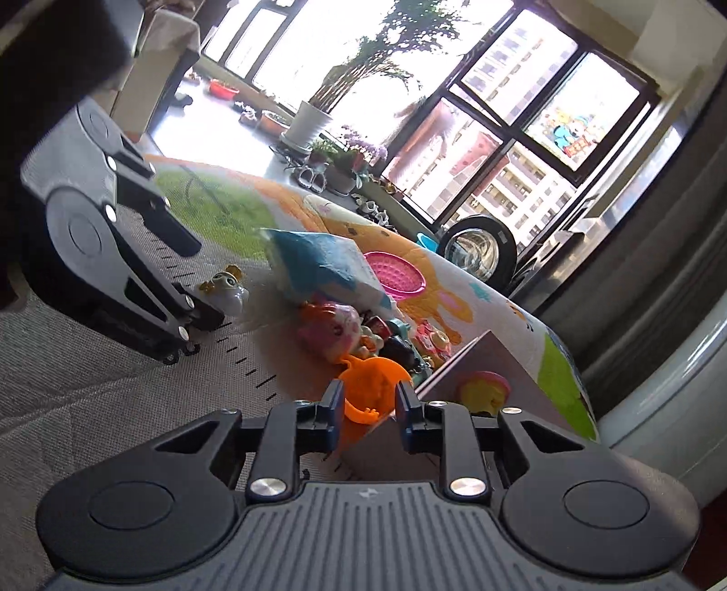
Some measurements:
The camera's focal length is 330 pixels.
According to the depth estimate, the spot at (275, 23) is 261 centimeters from the camera.
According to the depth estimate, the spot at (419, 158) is 257 centimeters from the camera.
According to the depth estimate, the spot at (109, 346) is 14 centimeters from the camera.
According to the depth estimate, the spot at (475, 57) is 206 centimeters from the camera.
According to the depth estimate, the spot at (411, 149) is 256 centimeters from the camera.
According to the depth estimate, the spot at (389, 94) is 241 centimeters from the camera.
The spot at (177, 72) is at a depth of 108 centimeters.
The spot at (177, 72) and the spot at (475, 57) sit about 215 centimeters from each other.
